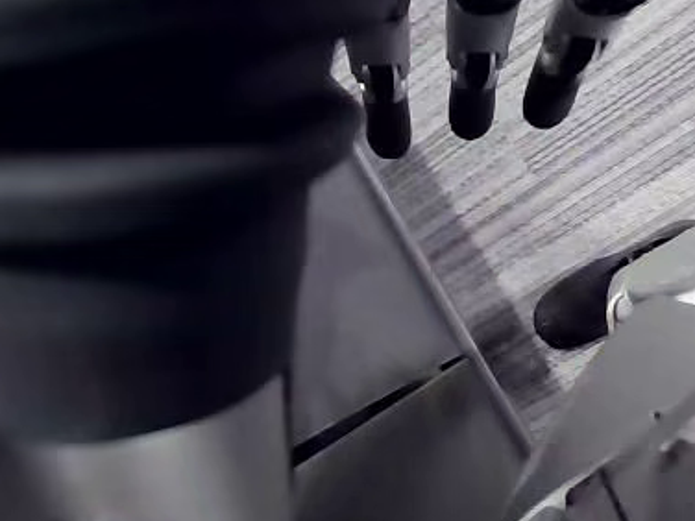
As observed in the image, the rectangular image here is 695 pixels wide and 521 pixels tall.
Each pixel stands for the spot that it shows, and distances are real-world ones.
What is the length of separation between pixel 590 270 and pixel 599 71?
0.209 meters

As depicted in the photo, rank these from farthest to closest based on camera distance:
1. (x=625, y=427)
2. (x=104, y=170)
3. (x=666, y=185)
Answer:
(x=666, y=185)
(x=625, y=427)
(x=104, y=170)

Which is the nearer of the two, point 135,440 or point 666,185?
point 135,440

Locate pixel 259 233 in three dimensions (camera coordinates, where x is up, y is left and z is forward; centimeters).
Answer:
(0.3, 0.9, 6.2)

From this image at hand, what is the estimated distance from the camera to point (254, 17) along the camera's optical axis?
0.164 ft

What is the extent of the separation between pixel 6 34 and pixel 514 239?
0.594 meters

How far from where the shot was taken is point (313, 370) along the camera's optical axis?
233 mm

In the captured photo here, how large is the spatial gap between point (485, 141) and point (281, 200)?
0.589 metres

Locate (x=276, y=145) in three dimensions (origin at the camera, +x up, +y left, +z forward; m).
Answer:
(0.012, 0.007, 0.057)

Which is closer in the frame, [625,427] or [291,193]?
[291,193]

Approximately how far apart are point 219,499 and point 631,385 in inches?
5.13

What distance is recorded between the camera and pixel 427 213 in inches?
25.17

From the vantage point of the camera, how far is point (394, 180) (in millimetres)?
657

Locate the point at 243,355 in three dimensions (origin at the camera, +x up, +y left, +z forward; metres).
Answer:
(-0.012, 0.013, 0.070)

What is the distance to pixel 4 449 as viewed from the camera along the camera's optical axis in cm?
11.7

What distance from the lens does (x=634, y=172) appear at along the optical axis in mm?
550

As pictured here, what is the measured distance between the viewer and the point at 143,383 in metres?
0.065

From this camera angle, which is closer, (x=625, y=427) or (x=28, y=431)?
(x=28, y=431)

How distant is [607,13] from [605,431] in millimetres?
94

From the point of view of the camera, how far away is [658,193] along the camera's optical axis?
1.776ft

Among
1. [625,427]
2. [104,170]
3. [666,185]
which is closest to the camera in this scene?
[104,170]

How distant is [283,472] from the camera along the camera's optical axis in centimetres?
8.6
